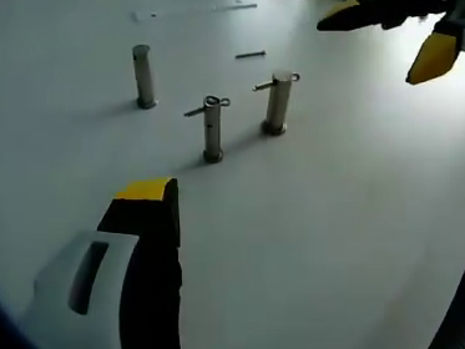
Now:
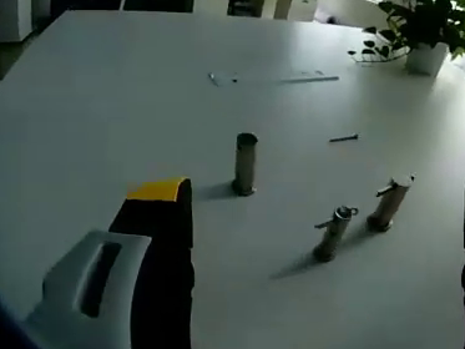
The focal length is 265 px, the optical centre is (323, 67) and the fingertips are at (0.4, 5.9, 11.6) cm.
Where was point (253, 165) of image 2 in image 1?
[149, 75]
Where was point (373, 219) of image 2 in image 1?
[266, 124]
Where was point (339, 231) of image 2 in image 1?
[214, 122]
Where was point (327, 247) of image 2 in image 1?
[212, 146]
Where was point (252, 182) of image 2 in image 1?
[153, 94]
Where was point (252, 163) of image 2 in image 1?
[149, 74]
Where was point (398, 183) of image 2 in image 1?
[279, 79]
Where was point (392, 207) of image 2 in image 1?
[280, 108]
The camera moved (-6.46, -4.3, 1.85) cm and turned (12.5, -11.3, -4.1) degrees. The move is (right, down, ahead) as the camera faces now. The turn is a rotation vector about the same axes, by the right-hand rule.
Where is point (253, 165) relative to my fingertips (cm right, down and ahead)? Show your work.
Same point in image 1: (149, 75)
Lens distortion: too large to triangulate
Depth ≈ 22.9 cm
Right of the camera ≈ -6.6 cm
Down from the camera ≈ 9.2 cm
Offset = (right, down, depth) - fingertips = (-6.6, 9.2, 22.9) - (0.4, 5.9, 11.6) = (-7.0, 3.3, 11.3) cm
Between the fingers? no
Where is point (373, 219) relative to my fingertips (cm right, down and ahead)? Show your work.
Same point in image 1: (266, 124)
Lens distortion: too large to triangulate
Depth ≈ 23.3 cm
Right of the camera ≈ 5.1 cm
Down from the camera ≈ 15.5 cm
Offset = (right, down, depth) - fingertips = (5.1, 15.5, 23.3) - (0.4, 5.9, 11.6) = (4.7, 9.6, 11.7) cm
Between the fingers? no
